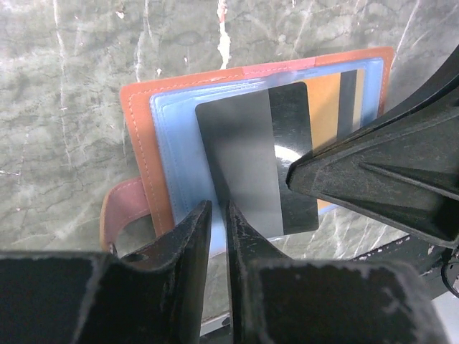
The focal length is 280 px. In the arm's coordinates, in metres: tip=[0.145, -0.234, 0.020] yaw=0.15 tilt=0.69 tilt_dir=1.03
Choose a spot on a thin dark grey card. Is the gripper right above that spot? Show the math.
Thin dark grey card: at (237, 165)
Where the gripper would land: (226, 204)
Error right in the image ≈ 0.005 m
Error up in the image ≈ 0.022 m
Image right, in the arm's axes = (cos(yaw), sin(yaw)) = (cos(0.15), sin(0.15)) = (0.989, 0.149)
Image up, in the arm's axes = (-sin(yaw), cos(yaw)) = (-0.149, 0.989)
Move = error right × image right + error up × image up = 0.005 × (0.989, 0.149) + 0.022 × (-0.149, 0.989) = (0.002, 0.023) m
Target = tip + move = (0.145, -0.234) + (0.002, 0.023) = (0.147, -0.211) m
Distance to move = √(0.002² + 0.023²) = 0.023 m
Lined up (within 0.02 m)? 0.023 ≥ 0.02, so no
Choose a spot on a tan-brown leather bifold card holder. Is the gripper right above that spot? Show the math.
Tan-brown leather bifold card holder: at (136, 129)
Where the gripper would land: (226, 204)
Error right in the image ≈ -0.042 m
Error up in the image ≈ 0.045 m
Image right, in the arm's axes = (cos(yaw), sin(yaw)) = (cos(0.15), sin(0.15)) = (0.989, 0.149)
Image up, in the arm's axes = (-sin(yaw), cos(yaw)) = (-0.149, 0.989)
Move = error right × image right + error up × image up = -0.042 × (0.989, 0.149) + 0.045 × (-0.149, 0.989) = (-0.048, 0.038) m
Target = tip + move = (0.145, -0.234) + (-0.048, 0.038) = (0.097, -0.196) m
Distance to move = √((-0.048)² + 0.038²) = 0.061 m
Lined up (within 0.02 m)? 0.061 ≥ 0.02, so no
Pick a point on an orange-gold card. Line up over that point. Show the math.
Orange-gold card: at (324, 100)
Where the gripper would land: (226, 204)
Error right in the image ≈ 0.059 m
Error up in the image ≈ 0.053 m
Image right, in the arm's axes = (cos(yaw), sin(yaw)) = (cos(0.15), sin(0.15)) = (0.989, 0.149)
Image up, in the arm's axes = (-sin(yaw), cos(yaw)) = (-0.149, 0.989)
Move = error right × image right + error up × image up = 0.059 × (0.989, 0.149) + 0.053 × (-0.149, 0.989) = (0.050, 0.061) m
Target = tip + move = (0.145, -0.234) + (0.050, 0.061) = (0.195, -0.173) m
Distance to move = √(0.050² + 0.061²) = 0.079 m
Lined up already (within 0.02 m)? 0.079 ≥ 0.02, so no
